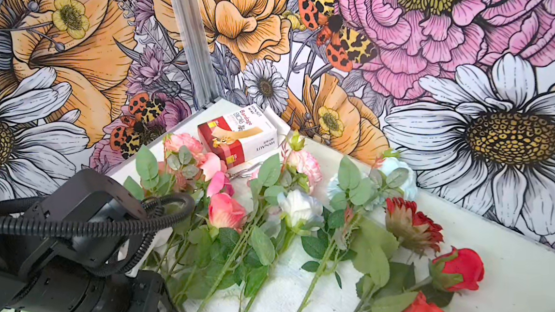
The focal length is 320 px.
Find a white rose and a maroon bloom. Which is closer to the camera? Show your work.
White rose: at (298, 205), depth ≈ 47.8 cm
Maroon bloom: at (413, 227), depth ≈ 43.3 cm
Comparison: 43.3 < 47.8
Closer: maroon bloom
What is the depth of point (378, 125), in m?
0.564
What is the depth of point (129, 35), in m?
0.625
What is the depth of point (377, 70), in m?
0.508
